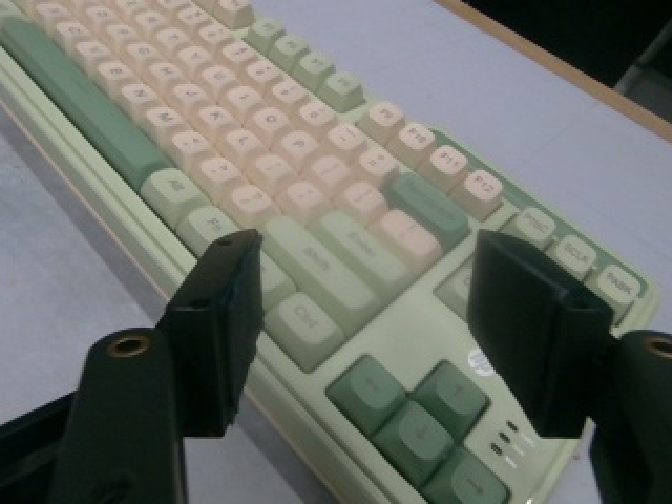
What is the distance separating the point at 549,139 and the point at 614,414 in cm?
28.8

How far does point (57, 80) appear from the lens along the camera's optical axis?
189mm

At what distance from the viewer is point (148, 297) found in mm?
167

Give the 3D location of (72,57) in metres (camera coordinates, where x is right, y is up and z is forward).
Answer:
(-0.121, 0.089, 0.207)

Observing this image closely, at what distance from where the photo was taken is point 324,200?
7.03 inches

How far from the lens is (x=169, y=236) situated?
0.528 feet

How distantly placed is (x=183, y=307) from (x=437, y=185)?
15.3 centimetres

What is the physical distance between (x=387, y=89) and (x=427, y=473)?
25.0cm

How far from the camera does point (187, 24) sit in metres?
0.234

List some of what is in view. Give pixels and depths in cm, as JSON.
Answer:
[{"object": "keyboard", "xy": [286, 179], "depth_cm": 18.2}]

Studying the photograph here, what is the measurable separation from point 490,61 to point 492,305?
1.120 feet

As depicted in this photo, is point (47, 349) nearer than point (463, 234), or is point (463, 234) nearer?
point (47, 349)

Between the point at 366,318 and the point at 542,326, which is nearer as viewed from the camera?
the point at 542,326

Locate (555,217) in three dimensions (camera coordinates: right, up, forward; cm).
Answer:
(10.0, 1.6, 20.9)

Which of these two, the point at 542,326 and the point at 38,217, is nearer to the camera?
the point at 542,326

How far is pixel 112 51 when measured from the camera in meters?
0.217

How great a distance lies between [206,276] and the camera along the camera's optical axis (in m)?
0.081

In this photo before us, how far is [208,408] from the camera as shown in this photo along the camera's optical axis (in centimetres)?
7.3
